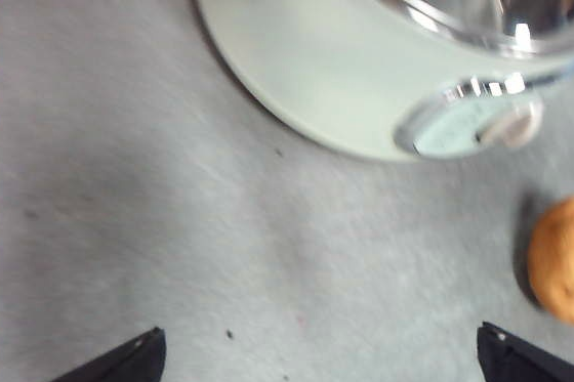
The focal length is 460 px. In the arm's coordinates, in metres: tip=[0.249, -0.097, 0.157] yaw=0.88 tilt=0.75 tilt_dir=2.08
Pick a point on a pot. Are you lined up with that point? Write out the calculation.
Pot: at (397, 71)
Where the gripper would land, going straight down: (240, 373)
Error right in the picture ≈ 0.051 m
Error up in the picture ≈ 0.134 m
Picture right, in the arm's axes = (cos(yaw), sin(yaw)) = (cos(0.88), sin(0.88)) = (0.637, 0.771)
Picture up, in the arm's axes = (-sin(yaw), cos(yaw)) = (-0.771, 0.637)
Move = error right × picture right + error up × picture up = 0.051 × (0.637, 0.771) + 0.134 × (-0.771, 0.637) = (-0.071, 0.125) m
Goal = tip + move = (0.249, -0.097) + (-0.071, 0.125) = (0.178, 0.028) m
Length of the move = √((-0.071)² + 0.125²) = 0.144 m
Lined up (within 0.02 m)? 0.144 ≥ 0.02, so no
